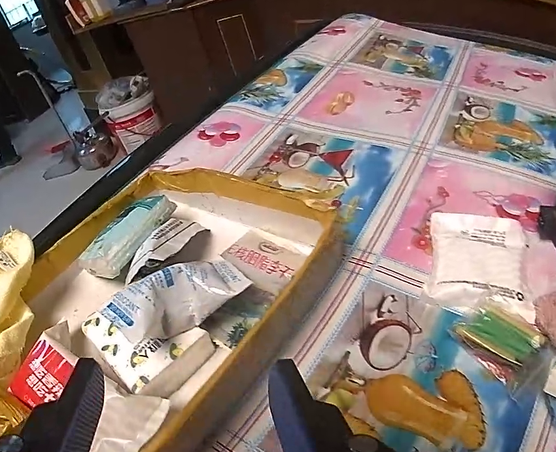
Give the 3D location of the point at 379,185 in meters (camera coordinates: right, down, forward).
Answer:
(0.082, -0.033, 0.316)

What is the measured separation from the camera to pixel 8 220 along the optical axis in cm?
186.6

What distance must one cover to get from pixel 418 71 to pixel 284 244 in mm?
335

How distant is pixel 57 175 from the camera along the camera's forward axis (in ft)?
6.825

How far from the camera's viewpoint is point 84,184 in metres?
1.932

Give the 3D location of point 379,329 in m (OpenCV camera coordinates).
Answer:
(0.060, 0.058, 0.223)

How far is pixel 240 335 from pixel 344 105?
293mm

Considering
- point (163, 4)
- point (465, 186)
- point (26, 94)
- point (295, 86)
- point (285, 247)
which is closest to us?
point (285, 247)

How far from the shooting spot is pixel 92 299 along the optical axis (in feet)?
0.897

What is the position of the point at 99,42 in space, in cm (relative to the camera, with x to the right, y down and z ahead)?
(-85.9, -96.7, 177.2)

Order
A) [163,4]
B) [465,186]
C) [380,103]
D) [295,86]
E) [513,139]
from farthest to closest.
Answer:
[163,4] > [295,86] > [380,103] > [513,139] > [465,186]

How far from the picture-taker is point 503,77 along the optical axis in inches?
16.72

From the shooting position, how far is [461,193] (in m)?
0.293

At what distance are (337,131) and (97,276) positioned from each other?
258 mm

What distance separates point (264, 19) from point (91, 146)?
1.178 meters

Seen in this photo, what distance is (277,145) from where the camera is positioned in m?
0.382

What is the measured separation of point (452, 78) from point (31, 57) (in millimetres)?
4096

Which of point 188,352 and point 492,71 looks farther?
point 492,71

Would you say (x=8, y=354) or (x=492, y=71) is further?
(x=492, y=71)

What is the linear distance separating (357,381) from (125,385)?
127 millimetres

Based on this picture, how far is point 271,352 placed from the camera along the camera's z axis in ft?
0.703

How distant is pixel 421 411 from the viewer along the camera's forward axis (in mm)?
182

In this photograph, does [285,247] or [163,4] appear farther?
[163,4]
